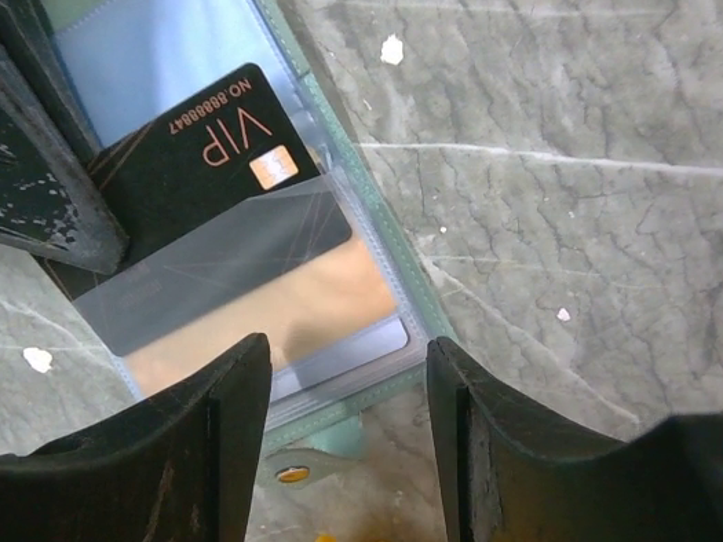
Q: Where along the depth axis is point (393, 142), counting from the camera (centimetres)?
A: 16.5
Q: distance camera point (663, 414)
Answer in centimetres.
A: 17.8
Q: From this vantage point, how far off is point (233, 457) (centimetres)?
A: 10.7
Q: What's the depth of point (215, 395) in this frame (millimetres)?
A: 101
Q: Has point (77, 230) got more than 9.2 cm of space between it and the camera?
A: yep
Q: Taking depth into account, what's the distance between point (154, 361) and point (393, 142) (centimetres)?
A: 9.9
